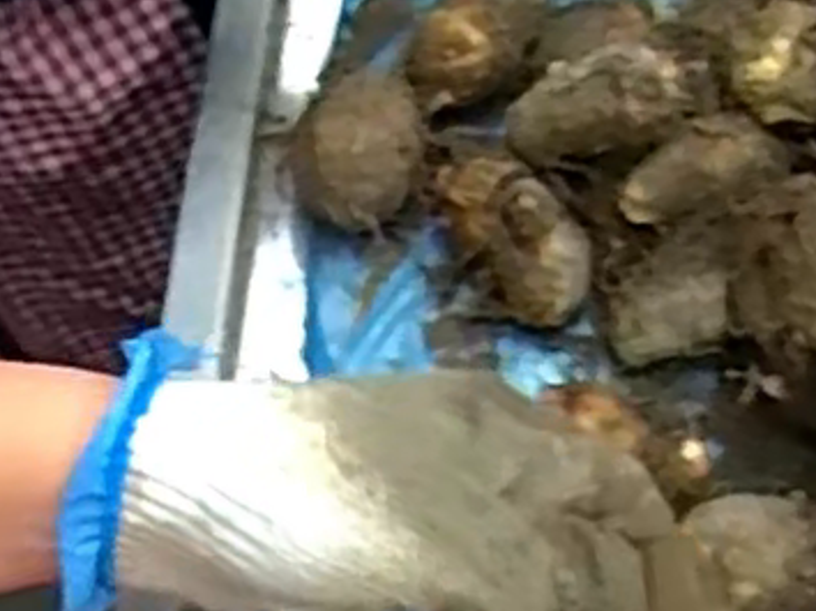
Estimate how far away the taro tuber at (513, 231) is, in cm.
49.8
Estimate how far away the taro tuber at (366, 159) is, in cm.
51.4
